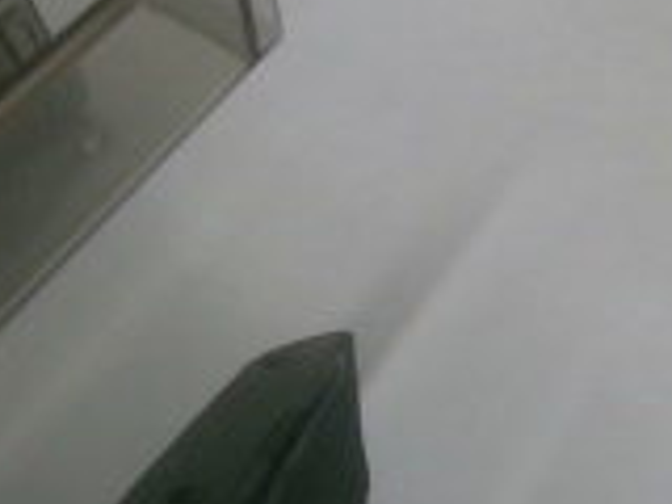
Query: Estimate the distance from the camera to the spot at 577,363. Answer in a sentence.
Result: The camera is 19.1 centimeters from the spot at 577,363.
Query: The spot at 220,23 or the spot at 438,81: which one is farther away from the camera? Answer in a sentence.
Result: The spot at 438,81 lies farther out.
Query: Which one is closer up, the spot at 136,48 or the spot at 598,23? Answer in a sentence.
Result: The closer one is the spot at 136,48.
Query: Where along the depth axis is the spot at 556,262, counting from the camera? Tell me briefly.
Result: Maybe 20.3 centimeters.
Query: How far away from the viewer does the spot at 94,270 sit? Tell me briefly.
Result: Close to 21.2 centimeters.
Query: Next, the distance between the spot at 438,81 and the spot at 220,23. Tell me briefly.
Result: Looks like 10.4 centimeters.
